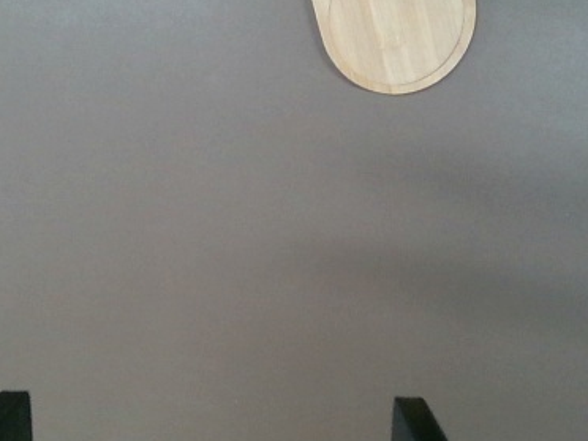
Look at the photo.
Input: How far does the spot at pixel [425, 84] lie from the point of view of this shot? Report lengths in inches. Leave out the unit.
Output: 22.2
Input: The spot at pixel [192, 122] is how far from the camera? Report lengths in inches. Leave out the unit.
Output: 22.7
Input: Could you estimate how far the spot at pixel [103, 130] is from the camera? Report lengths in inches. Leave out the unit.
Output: 22.7
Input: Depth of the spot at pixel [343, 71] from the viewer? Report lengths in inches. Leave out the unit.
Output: 22.0
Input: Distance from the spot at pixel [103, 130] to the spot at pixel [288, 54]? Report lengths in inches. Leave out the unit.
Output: 7.5
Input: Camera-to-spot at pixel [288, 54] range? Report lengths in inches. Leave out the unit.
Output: 22.1
